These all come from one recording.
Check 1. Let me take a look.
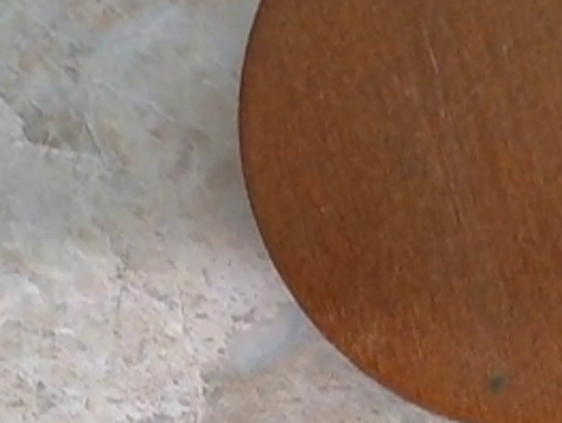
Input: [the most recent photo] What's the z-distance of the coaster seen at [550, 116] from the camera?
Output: 14.4 cm
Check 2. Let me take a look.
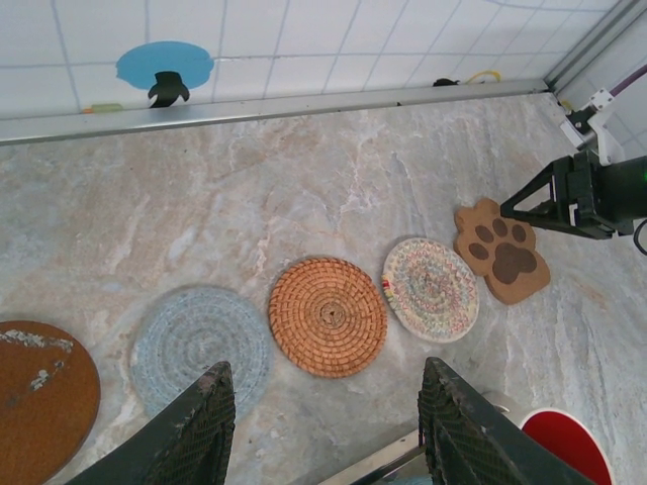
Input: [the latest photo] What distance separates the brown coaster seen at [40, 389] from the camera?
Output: 25.6 cm
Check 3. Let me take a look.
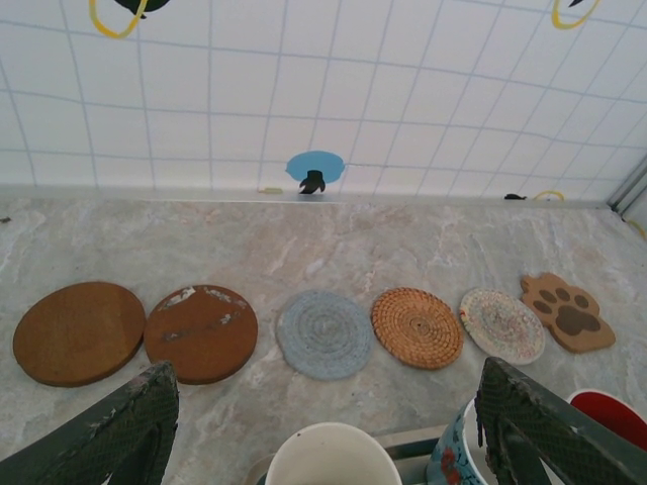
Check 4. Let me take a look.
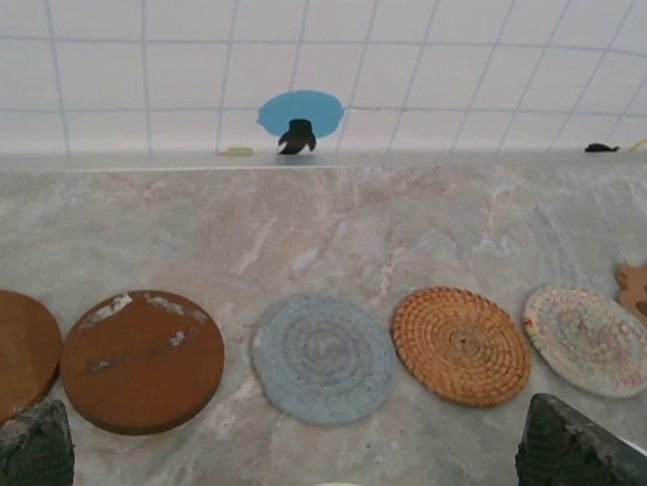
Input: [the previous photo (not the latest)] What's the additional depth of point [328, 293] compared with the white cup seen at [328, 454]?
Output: 19.2 cm
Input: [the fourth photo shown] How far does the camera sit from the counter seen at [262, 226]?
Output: 51.8 cm
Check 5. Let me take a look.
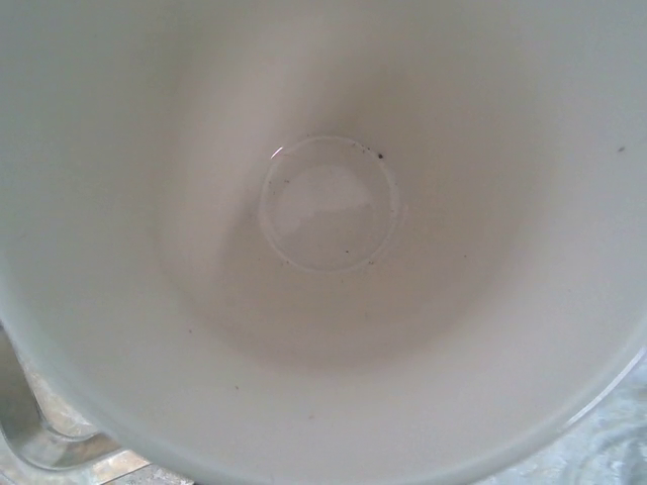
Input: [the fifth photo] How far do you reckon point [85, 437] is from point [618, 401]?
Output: 24.3 cm
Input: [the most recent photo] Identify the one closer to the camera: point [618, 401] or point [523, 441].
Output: point [523, 441]
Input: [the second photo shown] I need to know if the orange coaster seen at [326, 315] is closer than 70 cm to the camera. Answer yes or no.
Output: yes
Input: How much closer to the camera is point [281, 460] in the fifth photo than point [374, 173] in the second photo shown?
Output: 38.4 cm
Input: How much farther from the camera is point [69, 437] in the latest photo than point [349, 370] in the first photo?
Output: 2.6 cm
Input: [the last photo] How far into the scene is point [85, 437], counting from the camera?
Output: 18.1 cm
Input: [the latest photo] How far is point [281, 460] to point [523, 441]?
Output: 3.4 cm
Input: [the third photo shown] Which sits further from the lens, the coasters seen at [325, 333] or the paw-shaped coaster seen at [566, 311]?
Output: the paw-shaped coaster
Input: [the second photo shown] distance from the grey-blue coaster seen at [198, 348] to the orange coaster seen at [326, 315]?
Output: 10.9 cm
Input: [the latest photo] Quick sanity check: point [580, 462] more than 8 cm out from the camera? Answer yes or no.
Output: yes
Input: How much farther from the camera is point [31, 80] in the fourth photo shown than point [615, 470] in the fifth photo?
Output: 33.0 cm
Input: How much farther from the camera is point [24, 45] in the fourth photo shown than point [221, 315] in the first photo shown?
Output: 32.4 cm
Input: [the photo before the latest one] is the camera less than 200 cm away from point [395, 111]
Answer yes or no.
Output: yes
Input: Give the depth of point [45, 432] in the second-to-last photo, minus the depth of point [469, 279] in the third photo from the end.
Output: -44.7 cm
